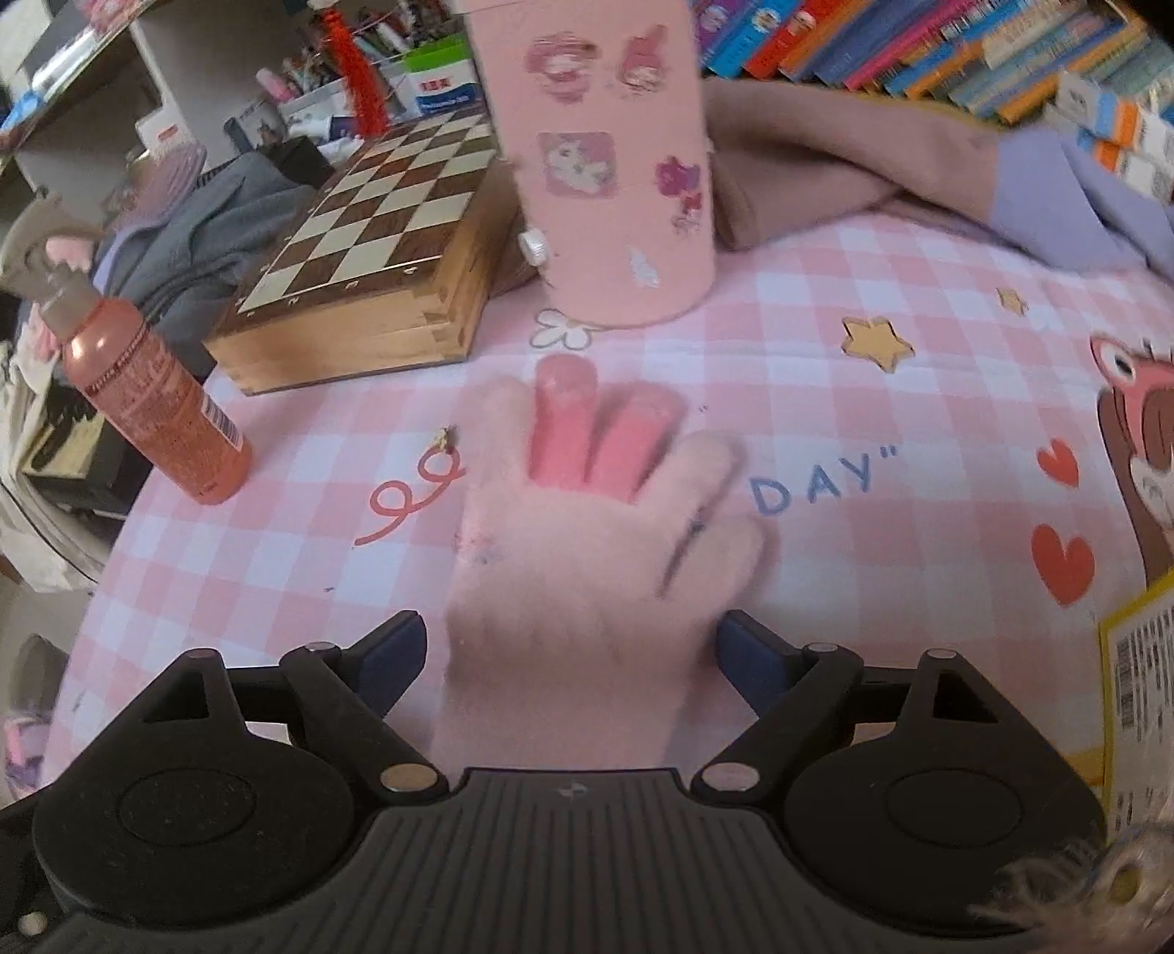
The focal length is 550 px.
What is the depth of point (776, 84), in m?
0.270
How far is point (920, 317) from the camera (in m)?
0.217
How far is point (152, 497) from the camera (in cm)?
25.4
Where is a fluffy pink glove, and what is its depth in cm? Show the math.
Position in the image: (588, 594)
Endpoints: (458, 562), (743, 589)
Apparent size = sqrt((743 - 458)^2 + (589 - 562)^2) = 286 px
True size ≈ 8.9 cm
Distance = focal length * true size / apparent size = 550 * 8.9 / 286 = 17.1 cm
